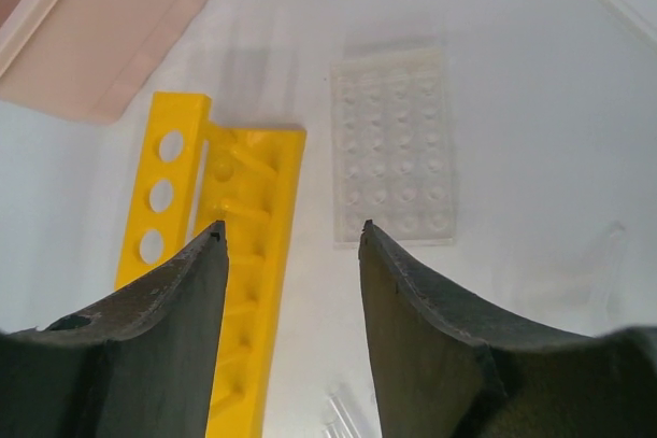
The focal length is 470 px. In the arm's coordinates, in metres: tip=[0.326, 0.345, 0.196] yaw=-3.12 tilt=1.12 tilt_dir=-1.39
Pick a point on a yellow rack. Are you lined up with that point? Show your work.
Yellow rack: pixel (254, 191)
Going straight down, the gripper lands at: (380, 254)
Gap right in the image ~ -0.091 m
Gap up in the image ~ 0.048 m
Image right, in the arm's axes = (cos(yaw), sin(yaw)) = (cos(-3.12), sin(-3.12)) = (-1.000, -0.022)
Image up, in the arm's axes = (-sin(yaw), cos(yaw)) = (0.022, -1.000)
Move = gap right * image right + gap up * image up = -0.091 * (-1.000, -0.022) + 0.048 * (0.022, -1.000) = (0.092, -0.046) m
Goal = tip + move = (0.326, 0.345) + (0.092, -0.046) = (0.418, 0.299) m
Length of the move = sqrt(0.092**2 + (-0.046)**2) = 0.103 m
Lined up (within 0.02 m)? 0.103 >= 0.02, so no
